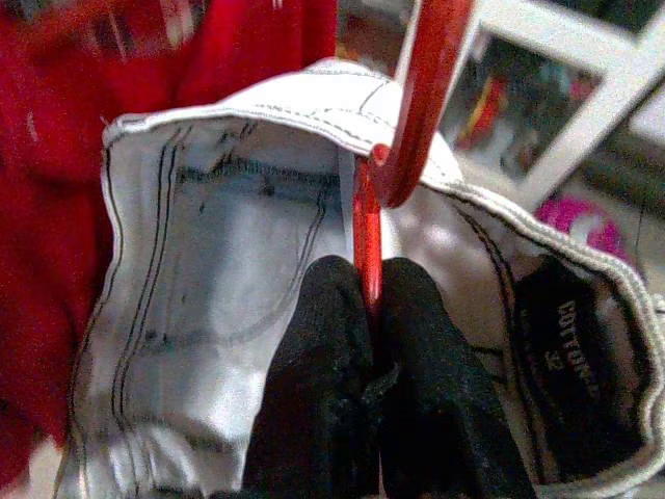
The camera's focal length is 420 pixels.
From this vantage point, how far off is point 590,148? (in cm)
86.1 centimetres
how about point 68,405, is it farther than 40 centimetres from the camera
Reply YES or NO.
NO
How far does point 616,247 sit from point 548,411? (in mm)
975 millimetres
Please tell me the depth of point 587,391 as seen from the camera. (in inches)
3.3 inches
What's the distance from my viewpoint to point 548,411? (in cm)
9.3 centimetres
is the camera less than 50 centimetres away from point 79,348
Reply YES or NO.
YES
